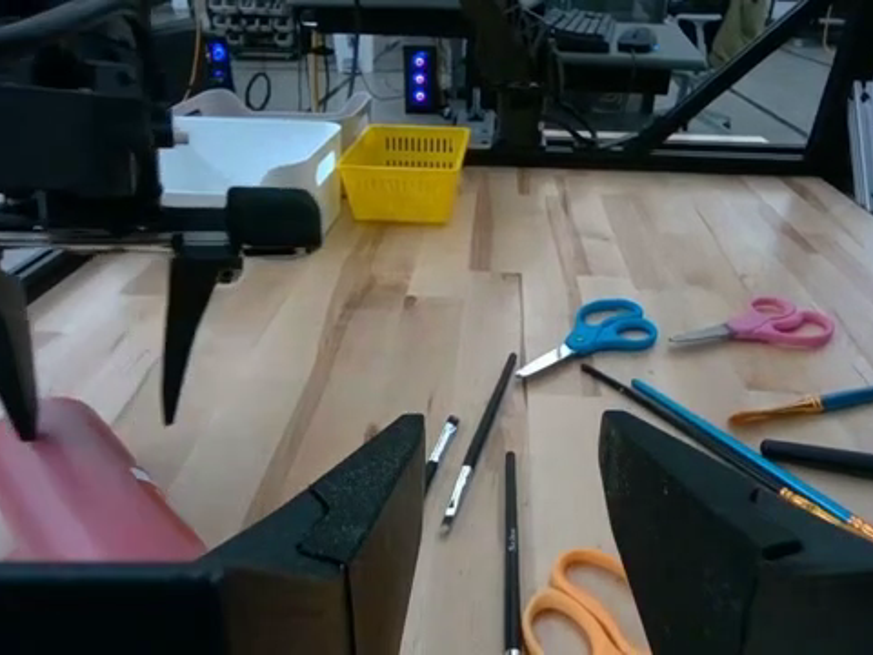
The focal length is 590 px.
what in-plane offset gets the end effector aligned with the orange scissors near (562, 599) in the wrist cam view
Roughly is fine. -> Right by 1 inch, down by 5 inches.
What lateral offset separates the blue scissors near (624, 333) from the gripper's fingertips? Roughly is fine. -> Right by 4 inches.
What vertical correction in the tool frame aligns the tool tip with the red tube near (86, 512)? Roughly is fine. -> Down by 3 inches.
For alignment with the red tube near (86, 512), what lateral step should the arm take? Roughly is fine. -> Left by 6 inches.
How far does the hand have to reach forward to get level with the red tube near (86, 512)? Roughly is fine. -> 3 inches.
How far past the fingertips, in the pointing direction, is the orange scissors near (562, 599)? Roughly is fine. -> 3 inches.
Question for the scene: gripper goes 5 inches ahead in its facing direction — is the blue scissors near (624, 333) still beyond it? Yes or no? -> Yes.
